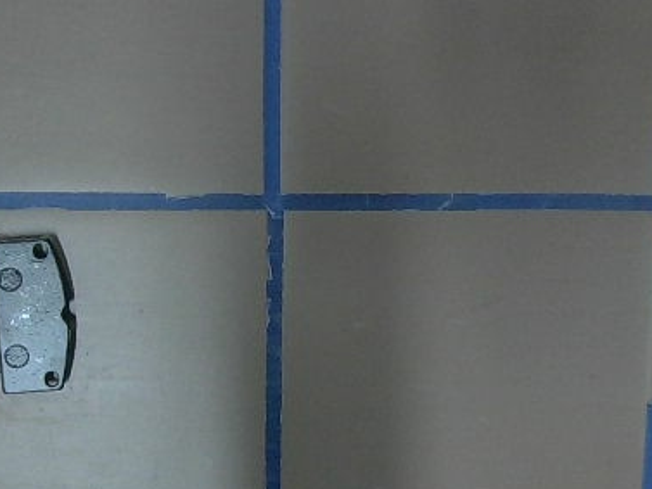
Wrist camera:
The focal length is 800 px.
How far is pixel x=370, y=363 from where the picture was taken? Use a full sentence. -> From where the picture was taken, pixel x=370, y=363 is about 48.8 cm away.
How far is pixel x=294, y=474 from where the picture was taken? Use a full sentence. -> From where the picture was taken, pixel x=294, y=474 is about 48.9 cm away.
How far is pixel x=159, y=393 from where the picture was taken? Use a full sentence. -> From where the picture was taken, pixel x=159, y=393 is about 47.2 cm away.
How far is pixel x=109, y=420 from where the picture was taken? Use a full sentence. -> From where the picture was taken, pixel x=109, y=420 is about 47.0 cm away.
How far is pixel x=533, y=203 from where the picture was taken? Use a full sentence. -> From where the picture was taken, pixel x=533, y=203 is about 49.0 cm away.
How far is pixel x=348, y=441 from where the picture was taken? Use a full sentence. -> From where the picture was taken, pixel x=348, y=441 is about 49.2 cm away.
